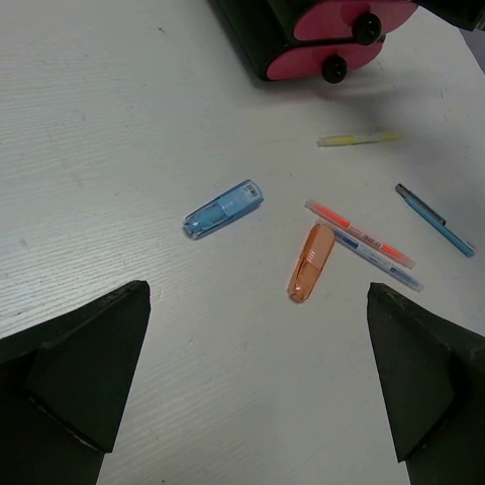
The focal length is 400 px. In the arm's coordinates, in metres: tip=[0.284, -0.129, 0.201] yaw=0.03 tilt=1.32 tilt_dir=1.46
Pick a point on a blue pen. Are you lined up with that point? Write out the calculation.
Blue pen: pixel (413, 201)
Where the gripper would land if lowered straight down: (148, 354)
Offset right in the picture ≈ 0.304 m
Offset up in the picture ≈ 0.207 m
Picture right, in the arm's axes = (cos(yaw), sin(yaw)) = (cos(0.03), sin(0.03)) = (1.000, 0.030)
Picture up, in the arm's axes = (-sin(yaw), cos(yaw)) = (-0.030, 1.000)
Move = offset right · picture right + offset up · picture up = 0.304 · (1.000, 0.030) + 0.207 · (-0.030, 1.000) = (0.298, 0.216) m
New position = tip + move = (0.284, -0.129) + (0.298, 0.216) = (0.582, 0.087) m
Length of the move = √(0.298² + 0.216²) = 0.368 m
Lined up (within 0.02 m)? 0.368 ≥ 0.02, so no
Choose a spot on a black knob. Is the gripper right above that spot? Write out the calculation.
Black knob: pixel (366, 29)
Where the gripper would land if lowered straight down: (148, 354)
Offset right in the picture ≈ 0.161 m
Offset up in the picture ≈ 0.326 m
Picture right, in the arm's axes = (cos(yaw), sin(yaw)) = (cos(0.03), sin(0.03)) = (1.000, 0.030)
Picture up, in the arm's axes = (-sin(yaw), cos(yaw)) = (-0.030, 1.000)
Move = offset right · picture right + offset up · picture up = 0.161 · (1.000, 0.030) + 0.326 · (-0.030, 1.000) = (0.151, 0.331) m
New position = tip + move = (0.284, -0.129) + (0.151, 0.331) = (0.435, 0.202) m
Length of the move = √(0.151² + 0.331²) = 0.364 m
Lined up (within 0.02 m)? 0.364 ≥ 0.02, so no
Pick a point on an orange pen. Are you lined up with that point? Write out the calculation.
Orange pen: pixel (319, 209)
Where the gripper would land if lowered straight down: (148, 354)
Offset right in the picture ≈ 0.160 m
Offset up in the picture ≈ 0.160 m
Picture right, in the arm's axes = (cos(yaw), sin(yaw)) = (cos(0.03), sin(0.03)) = (1.000, 0.030)
Picture up, in the arm's axes = (-sin(yaw), cos(yaw)) = (-0.030, 1.000)
Move = offset right · picture right + offset up · picture up = 0.160 · (1.000, 0.030) + 0.160 · (-0.030, 1.000) = (0.155, 0.165) m
New position = tip + move = (0.284, -0.129) + (0.155, 0.165) = (0.439, 0.036) m
Length of the move = √(0.155² + 0.165²) = 0.226 m
Lined up (within 0.02 m)? 0.226 ≥ 0.02, so no
